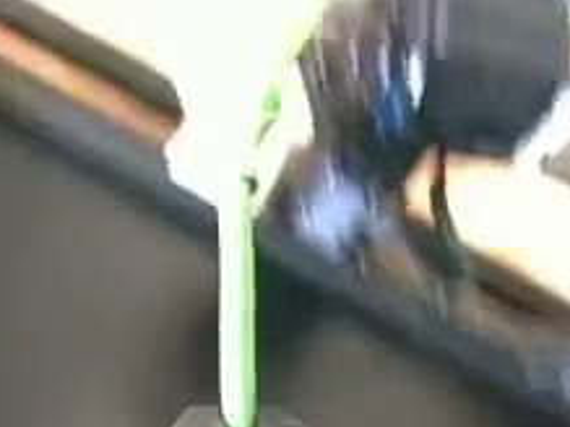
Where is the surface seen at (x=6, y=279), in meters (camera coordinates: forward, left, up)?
(0.364, 0.125, -0.029)

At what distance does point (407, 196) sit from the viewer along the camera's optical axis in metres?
0.416

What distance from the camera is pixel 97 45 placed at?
0.477 metres

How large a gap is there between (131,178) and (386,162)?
132mm

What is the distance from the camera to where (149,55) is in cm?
49.3

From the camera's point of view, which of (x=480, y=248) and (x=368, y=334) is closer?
(x=368, y=334)

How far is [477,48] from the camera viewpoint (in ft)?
1.140

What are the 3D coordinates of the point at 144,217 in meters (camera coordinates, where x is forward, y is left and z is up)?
(0.424, 0.072, -0.002)

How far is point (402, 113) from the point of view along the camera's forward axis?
354mm

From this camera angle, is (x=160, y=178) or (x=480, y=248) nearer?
(x=160, y=178)

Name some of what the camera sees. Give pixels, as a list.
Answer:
- thin green stem [238, 300]

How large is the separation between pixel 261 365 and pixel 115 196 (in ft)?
0.375

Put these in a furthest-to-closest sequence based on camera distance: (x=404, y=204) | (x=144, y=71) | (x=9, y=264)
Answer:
(x=144, y=71) > (x=404, y=204) > (x=9, y=264)

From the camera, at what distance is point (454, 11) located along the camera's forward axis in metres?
0.345

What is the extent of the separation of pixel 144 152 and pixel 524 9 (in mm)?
190

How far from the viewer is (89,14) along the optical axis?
505 mm

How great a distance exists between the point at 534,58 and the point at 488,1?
0.030 meters

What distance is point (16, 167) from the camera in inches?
16.18
